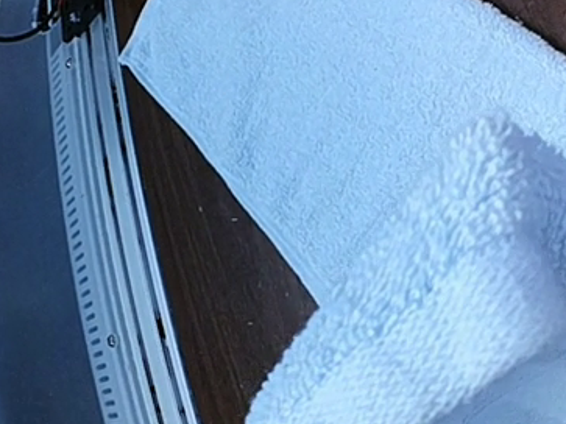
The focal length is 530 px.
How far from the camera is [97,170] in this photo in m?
0.442

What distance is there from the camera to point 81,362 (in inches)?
17.66

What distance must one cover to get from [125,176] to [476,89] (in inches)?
11.26

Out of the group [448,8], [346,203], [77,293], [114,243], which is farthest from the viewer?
[77,293]

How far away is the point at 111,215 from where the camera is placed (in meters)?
0.424

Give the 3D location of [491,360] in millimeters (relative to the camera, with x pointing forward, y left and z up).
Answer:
(64, -27, -20)

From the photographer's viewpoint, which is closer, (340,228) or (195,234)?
(340,228)

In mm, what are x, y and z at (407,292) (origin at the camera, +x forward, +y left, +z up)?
(69, -17, -11)

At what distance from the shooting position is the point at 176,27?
0.371m

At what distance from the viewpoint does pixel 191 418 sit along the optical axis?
1.153 ft

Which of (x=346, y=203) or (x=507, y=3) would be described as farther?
(x=346, y=203)

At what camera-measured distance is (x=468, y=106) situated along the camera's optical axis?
9.04 inches

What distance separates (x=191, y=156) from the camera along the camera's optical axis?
0.360 m

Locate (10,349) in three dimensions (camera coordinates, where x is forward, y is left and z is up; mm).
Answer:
(574, 332, -172)

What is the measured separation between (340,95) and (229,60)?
94 millimetres

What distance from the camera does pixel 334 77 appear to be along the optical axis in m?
0.279

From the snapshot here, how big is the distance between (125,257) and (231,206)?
0.127 meters

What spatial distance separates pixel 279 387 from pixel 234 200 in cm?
25.4

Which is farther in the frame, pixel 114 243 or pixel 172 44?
pixel 114 243

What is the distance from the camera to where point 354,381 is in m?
0.072

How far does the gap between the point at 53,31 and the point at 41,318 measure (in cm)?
31.4

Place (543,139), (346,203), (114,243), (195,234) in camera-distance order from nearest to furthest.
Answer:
(543,139) < (346,203) < (195,234) < (114,243)
